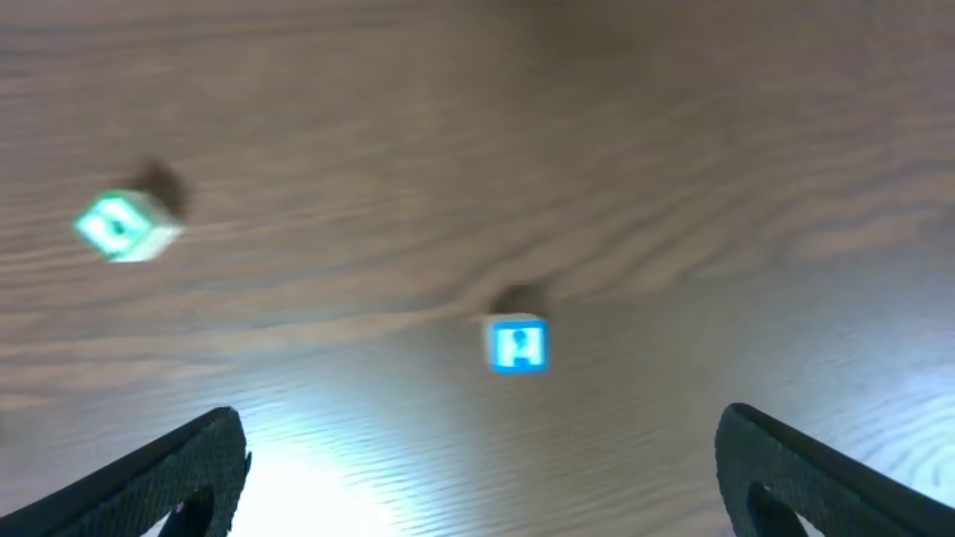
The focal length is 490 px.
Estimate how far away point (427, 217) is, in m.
0.302
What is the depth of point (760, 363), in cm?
32.8
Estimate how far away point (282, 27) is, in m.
0.288
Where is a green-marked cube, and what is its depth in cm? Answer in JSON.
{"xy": [124, 224], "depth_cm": 25.6}
